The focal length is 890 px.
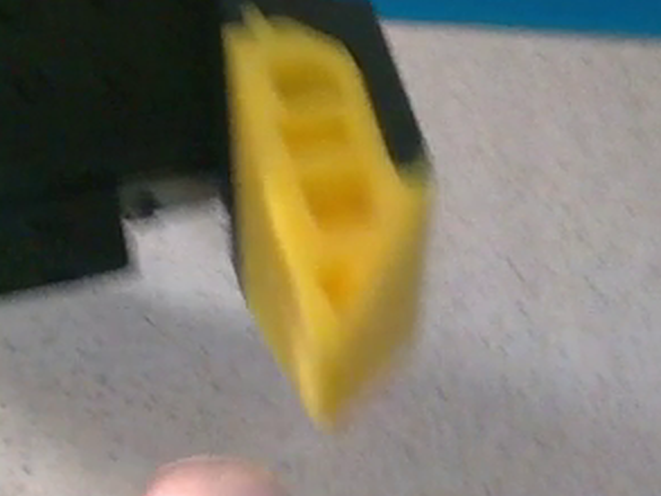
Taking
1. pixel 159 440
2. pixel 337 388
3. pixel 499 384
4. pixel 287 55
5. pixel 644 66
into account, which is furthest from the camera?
pixel 644 66

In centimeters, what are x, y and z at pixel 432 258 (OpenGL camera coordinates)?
(5.5, -0.6, -50.3)

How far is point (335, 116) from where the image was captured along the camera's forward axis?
139 mm

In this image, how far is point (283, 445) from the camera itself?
41.5 centimetres

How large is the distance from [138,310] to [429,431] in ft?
0.535

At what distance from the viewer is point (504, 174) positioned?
1.815 ft

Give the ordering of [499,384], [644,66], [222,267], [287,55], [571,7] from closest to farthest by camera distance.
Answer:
[287,55] → [499,384] → [222,267] → [644,66] → [571,7]

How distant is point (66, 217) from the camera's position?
0.178m

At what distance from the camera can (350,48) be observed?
0.146 metres

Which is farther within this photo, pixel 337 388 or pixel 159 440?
pixel 159 440

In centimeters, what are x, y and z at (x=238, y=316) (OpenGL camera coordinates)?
(-4.9, -3.7, -46.4)

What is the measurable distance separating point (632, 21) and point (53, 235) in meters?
0.610

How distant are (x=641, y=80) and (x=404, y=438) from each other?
0.334 metres

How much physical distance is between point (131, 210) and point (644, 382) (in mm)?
347

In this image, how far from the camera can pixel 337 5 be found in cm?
15.1

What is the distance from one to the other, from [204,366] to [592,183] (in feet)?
0.870

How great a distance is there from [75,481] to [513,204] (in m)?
0.298

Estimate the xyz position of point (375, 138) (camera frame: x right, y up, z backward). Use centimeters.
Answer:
(0.7, 1.6, -13.7)

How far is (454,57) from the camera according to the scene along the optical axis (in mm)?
630

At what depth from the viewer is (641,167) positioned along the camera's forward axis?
1.859 feet

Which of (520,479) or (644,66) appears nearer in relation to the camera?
(520,479)

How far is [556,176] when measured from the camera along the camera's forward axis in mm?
556
